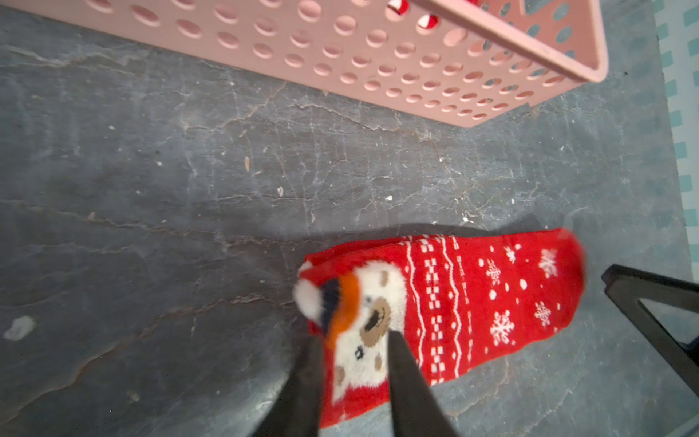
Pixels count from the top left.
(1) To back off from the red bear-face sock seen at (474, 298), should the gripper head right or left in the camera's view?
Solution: left
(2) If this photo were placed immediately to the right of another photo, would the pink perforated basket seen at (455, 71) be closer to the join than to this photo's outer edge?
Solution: no
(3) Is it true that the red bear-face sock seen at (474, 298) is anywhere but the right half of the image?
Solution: no
